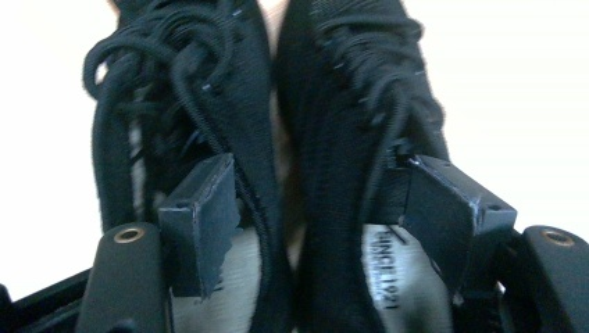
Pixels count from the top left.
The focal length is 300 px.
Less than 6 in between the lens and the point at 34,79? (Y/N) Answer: N
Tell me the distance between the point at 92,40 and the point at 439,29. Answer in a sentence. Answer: It comes to 11 in.
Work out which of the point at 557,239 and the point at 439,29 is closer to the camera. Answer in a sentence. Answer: The point at 557,239 is closer to the camera.
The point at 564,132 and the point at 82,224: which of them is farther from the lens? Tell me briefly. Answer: Farther: the point at 564,132
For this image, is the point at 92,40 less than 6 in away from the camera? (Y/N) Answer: N
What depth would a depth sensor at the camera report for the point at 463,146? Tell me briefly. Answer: 9 in, roughly.
